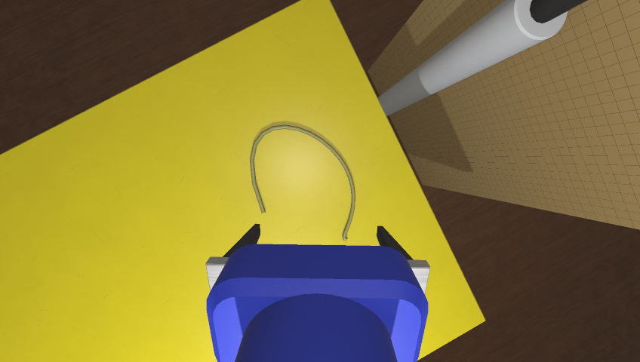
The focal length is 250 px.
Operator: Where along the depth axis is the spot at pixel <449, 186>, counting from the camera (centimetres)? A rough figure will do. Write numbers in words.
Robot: one hundred four centimetres
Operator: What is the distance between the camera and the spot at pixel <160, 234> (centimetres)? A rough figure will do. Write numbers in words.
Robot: thirty-eight centimetres
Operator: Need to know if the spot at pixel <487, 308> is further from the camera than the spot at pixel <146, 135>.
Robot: yes
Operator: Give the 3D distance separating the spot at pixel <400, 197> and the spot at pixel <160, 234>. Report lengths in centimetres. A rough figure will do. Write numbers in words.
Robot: thirty-eight centimetres
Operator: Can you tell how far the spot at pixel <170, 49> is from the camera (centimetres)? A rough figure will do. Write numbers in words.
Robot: one hundred thirteen centimetres
